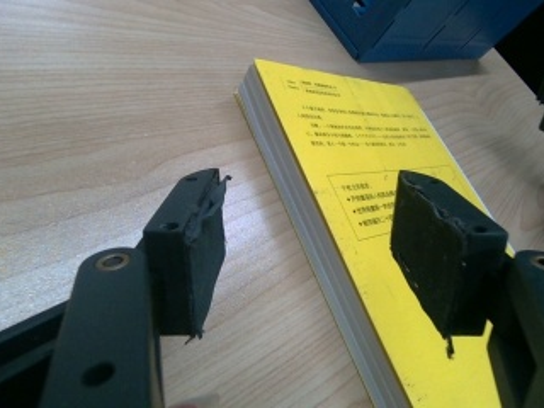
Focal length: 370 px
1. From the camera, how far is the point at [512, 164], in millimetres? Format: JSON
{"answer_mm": 334}
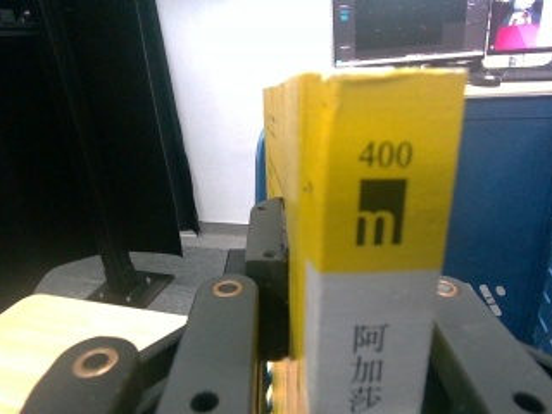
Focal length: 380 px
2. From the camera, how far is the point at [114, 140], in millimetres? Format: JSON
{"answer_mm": 1419}
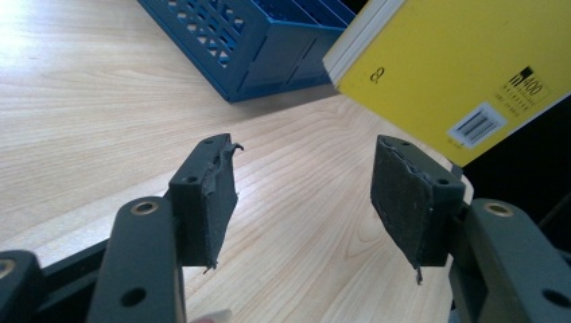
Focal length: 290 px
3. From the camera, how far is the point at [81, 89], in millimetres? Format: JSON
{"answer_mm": 209}
